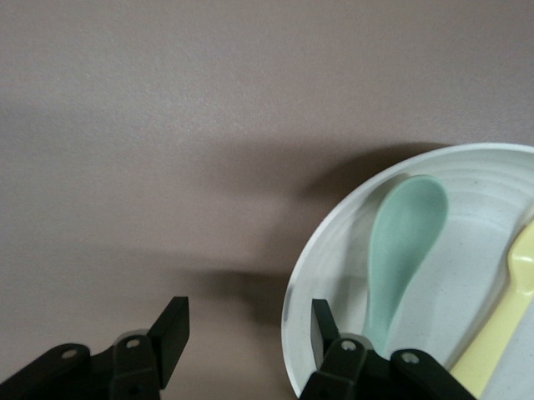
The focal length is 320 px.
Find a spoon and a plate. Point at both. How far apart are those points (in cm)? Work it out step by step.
Spoon: pixel (405, 242), depth ≈ 17.7 cm
Plate: pixel (484, 192), depth ≈ 18.1 cm
Gap across the image ≈ 5.4 cm
Depth gap = 18.1 - 17.7 = 0.4 cm
Total distance = √(gap across the image² + depth gap²) = √(5.4² + 0.4²) = 5.4 cm
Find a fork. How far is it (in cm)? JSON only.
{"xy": [509, 317], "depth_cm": 18.9}
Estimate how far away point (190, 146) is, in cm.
17.9
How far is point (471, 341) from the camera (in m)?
0.199
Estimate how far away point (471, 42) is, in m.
0.169
